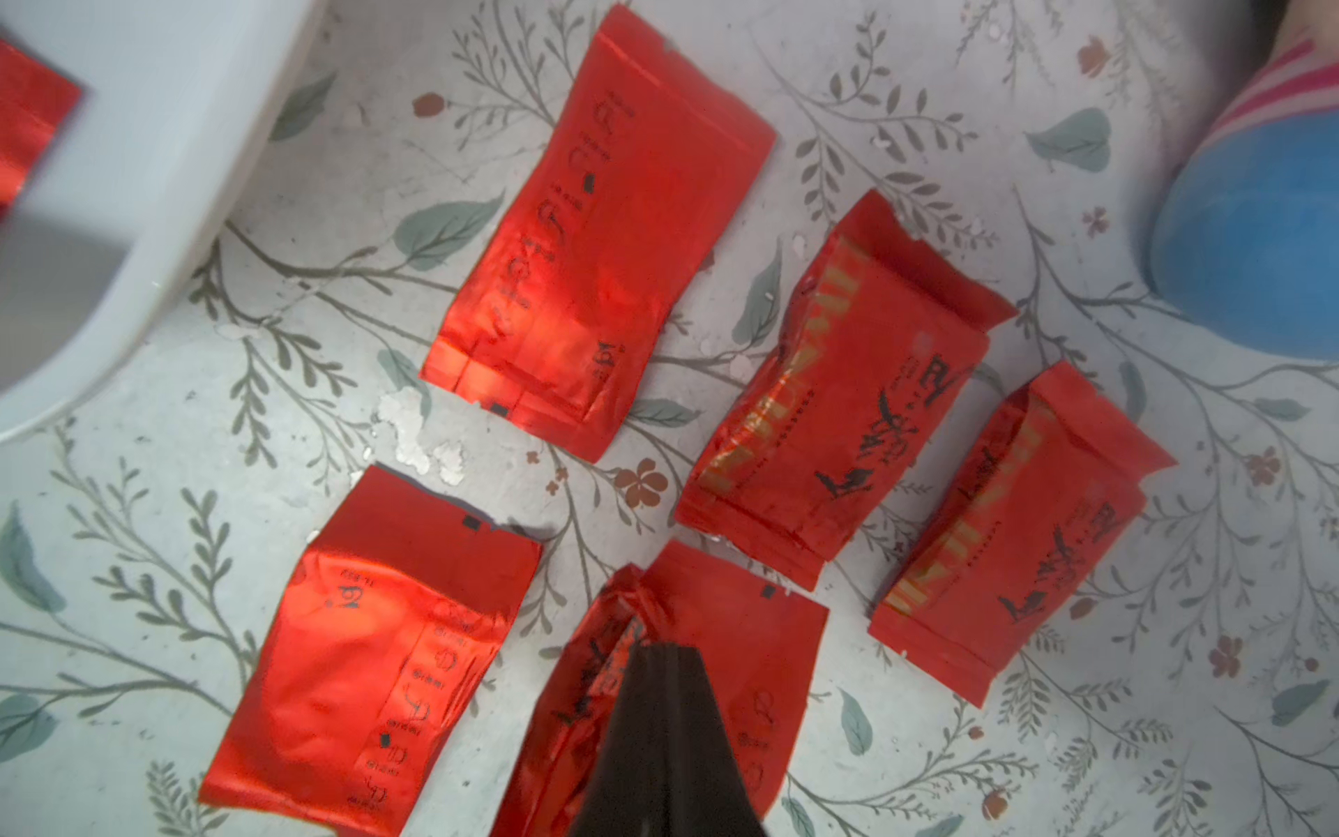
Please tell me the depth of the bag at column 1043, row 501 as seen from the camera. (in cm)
15.5 centimetres
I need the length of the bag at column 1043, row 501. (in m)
0.104 metres
